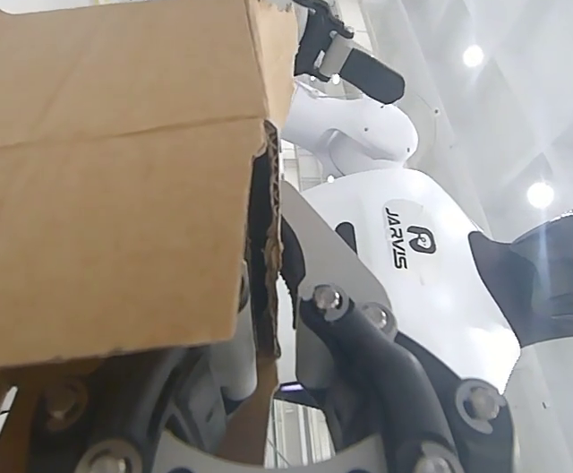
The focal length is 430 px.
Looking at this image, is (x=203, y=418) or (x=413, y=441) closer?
(x=413, y=441)

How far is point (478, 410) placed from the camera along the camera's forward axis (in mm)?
77

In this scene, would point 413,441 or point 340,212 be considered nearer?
point 413,441

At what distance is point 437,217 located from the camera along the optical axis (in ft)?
1.583

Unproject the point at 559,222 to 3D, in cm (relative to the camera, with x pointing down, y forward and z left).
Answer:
(-1.6, 51.1, -32.5)

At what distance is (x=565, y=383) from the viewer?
3.949 metres

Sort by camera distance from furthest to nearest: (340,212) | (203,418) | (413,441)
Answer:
(340,212)
(203,418)
(413,441)

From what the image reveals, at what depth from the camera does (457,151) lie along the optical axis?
498.0 cm

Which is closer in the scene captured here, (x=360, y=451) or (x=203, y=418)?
(x=360, y=451)

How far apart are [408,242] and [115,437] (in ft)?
1.349

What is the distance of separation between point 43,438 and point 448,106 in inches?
222.70

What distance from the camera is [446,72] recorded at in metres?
5.098

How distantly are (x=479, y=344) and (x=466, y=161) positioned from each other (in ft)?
16.241

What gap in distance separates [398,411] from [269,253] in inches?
1.76

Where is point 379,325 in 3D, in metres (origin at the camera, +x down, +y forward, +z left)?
(0.018, 0.091, -0.019)

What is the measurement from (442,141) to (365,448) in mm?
5535

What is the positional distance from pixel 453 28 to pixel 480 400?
229.56 inches

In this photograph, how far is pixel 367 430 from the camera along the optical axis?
7.4 centimetres

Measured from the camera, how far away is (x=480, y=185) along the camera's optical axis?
15.766ft

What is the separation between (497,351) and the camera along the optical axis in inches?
18.65

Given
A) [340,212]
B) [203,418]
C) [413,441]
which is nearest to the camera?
[413,441]

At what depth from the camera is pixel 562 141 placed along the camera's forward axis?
3996 millimetres

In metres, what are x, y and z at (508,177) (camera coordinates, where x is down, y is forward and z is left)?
(-0.611, 4.466, -2.323)
